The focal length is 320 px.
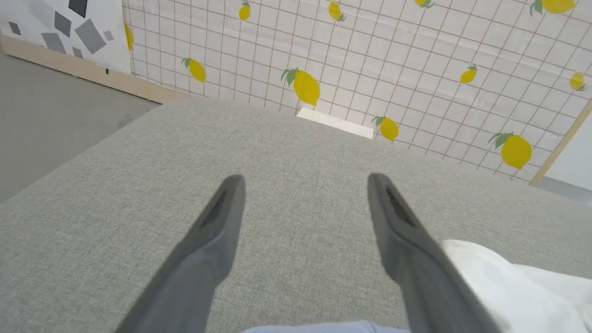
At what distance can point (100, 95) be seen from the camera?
3.577 ft

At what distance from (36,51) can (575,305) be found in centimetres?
152.8

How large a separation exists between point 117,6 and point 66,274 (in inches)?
39.17

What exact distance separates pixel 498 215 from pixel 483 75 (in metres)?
0.609

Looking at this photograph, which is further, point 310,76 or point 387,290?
point 310,76

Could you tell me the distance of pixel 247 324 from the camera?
18.7cm

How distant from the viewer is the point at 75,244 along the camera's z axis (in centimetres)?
21.8

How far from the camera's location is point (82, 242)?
220mm

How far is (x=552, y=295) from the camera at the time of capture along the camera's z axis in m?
0.226

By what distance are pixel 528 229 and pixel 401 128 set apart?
0.642m

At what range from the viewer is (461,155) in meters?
0.913

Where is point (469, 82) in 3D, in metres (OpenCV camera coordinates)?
(0.438, -0.214, 0.810)

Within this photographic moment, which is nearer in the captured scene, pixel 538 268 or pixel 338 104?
pixel 538 268

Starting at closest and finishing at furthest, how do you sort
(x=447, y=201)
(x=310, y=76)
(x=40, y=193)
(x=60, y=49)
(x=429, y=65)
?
(x=40, y=193) → (x=447, y=201) → (x=429, y=65) → (x=310, y=76) → (x=60, y=49)

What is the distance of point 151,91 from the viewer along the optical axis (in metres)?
1.080

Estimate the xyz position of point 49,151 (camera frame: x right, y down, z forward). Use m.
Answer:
(-0.667, -0.041, 0.846)

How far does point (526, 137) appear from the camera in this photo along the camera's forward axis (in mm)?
843

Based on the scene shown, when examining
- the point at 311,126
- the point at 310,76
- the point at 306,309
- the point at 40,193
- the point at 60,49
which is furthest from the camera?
the point at 60,49

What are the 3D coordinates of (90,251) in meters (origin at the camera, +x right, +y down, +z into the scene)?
(-0.140, 0.058, 0.214)

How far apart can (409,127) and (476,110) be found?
0.571ft

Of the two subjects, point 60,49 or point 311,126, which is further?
point 60,49

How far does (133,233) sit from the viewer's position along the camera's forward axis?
23.1cm

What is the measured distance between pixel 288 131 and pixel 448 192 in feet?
0.619
